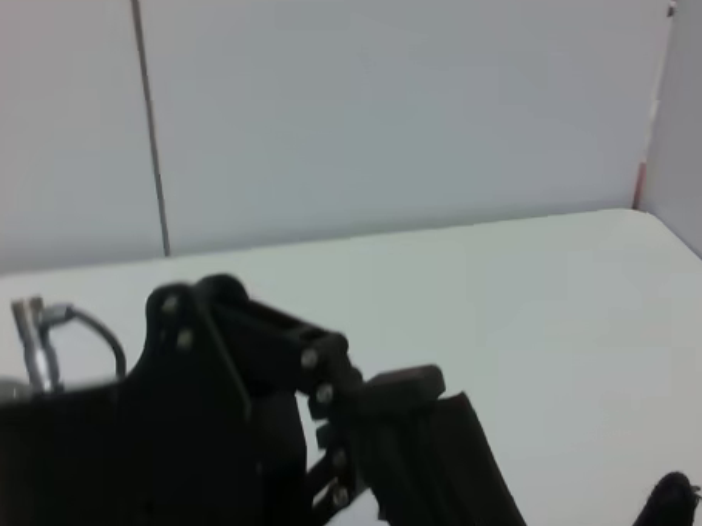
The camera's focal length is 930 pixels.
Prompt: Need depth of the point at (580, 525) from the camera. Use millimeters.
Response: 475 mm

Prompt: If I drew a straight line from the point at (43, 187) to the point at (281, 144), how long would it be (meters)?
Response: 0.173 m

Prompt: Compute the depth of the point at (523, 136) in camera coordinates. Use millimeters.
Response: 739 mm

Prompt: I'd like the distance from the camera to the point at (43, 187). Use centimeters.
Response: 67.9 cm

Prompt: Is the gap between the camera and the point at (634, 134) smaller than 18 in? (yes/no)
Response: No

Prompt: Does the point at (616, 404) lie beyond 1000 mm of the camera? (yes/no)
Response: No

